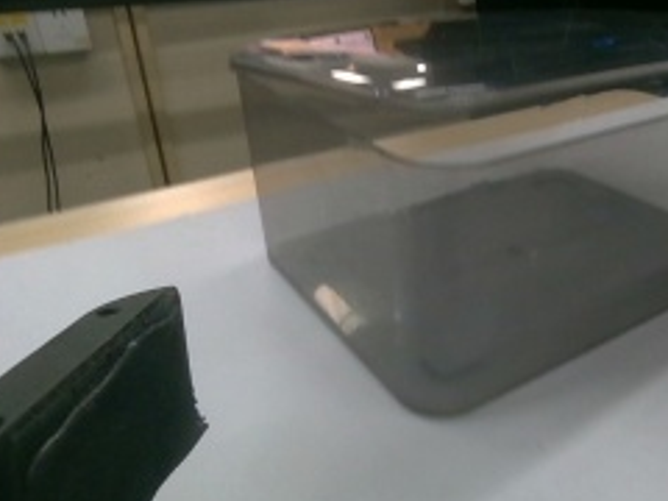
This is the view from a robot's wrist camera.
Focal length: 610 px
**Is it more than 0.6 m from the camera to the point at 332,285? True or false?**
false

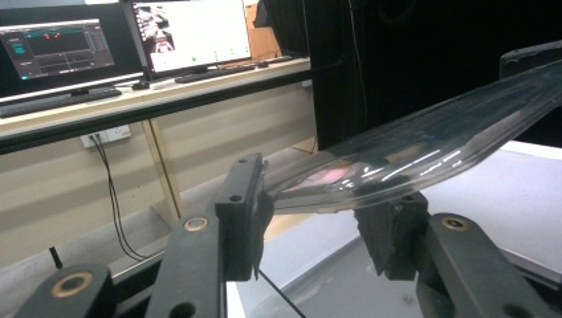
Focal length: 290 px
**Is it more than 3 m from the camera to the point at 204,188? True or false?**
false

